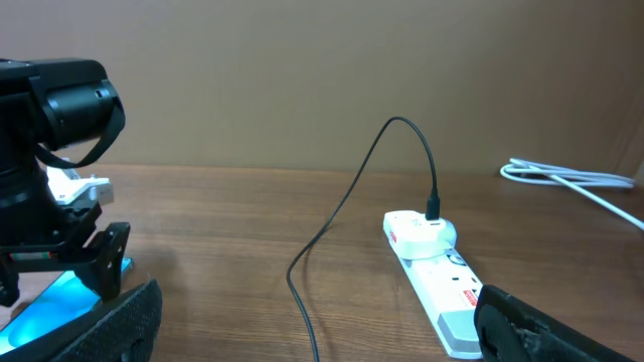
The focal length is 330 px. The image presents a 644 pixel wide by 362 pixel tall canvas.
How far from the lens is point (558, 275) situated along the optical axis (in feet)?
1.23

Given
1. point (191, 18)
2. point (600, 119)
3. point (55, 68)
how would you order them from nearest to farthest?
point (55, 68) → point (191, 18) → point (600, 119)

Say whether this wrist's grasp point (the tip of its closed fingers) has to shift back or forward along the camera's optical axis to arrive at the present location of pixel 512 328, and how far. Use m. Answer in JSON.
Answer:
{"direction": "back", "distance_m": 0.018}

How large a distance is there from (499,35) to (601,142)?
0.951ft

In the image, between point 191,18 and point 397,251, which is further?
point 191,18

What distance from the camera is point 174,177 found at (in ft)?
2.00

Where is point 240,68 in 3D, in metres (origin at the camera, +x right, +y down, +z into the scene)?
(-0.138, -0.197, 0.578)

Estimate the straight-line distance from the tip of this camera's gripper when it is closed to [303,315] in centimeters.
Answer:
24.6

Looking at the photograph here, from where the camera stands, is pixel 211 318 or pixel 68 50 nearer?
pixel 211 318

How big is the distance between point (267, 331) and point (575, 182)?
0.59m

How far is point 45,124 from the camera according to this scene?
24.8 centimetres

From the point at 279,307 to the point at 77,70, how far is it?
27.5 cm

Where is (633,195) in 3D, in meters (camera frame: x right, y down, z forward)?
(0.539, 0.027, 0.555)

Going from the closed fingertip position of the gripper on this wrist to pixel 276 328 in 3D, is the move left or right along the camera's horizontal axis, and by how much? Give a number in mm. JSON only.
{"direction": "left", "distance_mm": 40}

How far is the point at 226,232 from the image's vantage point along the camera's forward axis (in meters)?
0.45

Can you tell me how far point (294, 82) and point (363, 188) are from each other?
225 millimetres

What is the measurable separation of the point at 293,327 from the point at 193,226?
0.743ft

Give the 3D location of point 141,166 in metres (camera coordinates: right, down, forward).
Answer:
(-0.357, -0.027, 0.654)

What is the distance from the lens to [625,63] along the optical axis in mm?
541

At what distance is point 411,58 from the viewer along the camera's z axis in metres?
0.56

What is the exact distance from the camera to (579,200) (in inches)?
21.24

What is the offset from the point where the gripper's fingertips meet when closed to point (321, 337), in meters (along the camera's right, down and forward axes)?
(0.003, 0.109, 0.203)

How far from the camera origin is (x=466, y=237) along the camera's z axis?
442mm

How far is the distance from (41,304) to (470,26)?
676 millimetres

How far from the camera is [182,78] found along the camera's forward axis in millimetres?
592

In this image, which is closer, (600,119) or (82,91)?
(82,91)

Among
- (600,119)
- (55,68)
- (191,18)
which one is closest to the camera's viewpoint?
(55,68)
